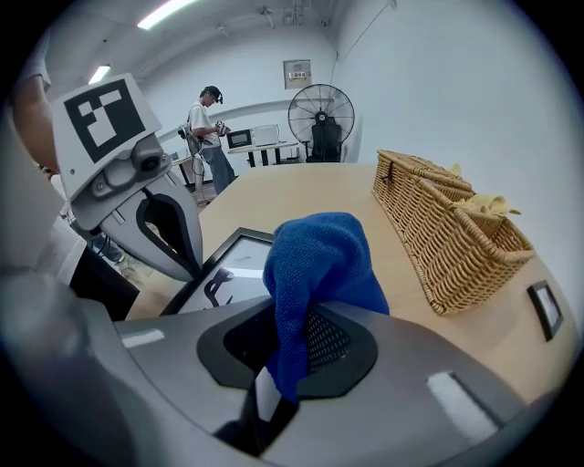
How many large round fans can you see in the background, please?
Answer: There is one large round fan in the background.
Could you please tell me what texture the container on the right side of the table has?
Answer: A woven, wicker-like texture
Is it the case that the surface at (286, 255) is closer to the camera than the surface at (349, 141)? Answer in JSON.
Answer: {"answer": true}
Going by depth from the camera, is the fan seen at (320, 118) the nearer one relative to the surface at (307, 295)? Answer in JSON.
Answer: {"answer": false}
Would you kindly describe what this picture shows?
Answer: A gripper holds a blue cloth over a light wooden table with a wicker basket on it, while a person in a cap stands in the background of a white-walled room near a large fan.
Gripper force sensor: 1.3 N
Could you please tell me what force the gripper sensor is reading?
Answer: The gripper force sensor reads 1.3 N.
